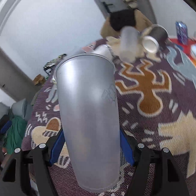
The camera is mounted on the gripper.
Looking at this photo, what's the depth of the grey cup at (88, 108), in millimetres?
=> Depth: 88 mm.
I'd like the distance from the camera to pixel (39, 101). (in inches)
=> Close to 14.1 in.
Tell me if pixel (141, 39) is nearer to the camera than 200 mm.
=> No.
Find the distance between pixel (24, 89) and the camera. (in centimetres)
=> I'd estimate 206.3 cm.
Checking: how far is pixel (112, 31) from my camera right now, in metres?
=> 0.780 m, roughly.
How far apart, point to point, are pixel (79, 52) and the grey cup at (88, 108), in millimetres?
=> Somewhere around 359 mm.
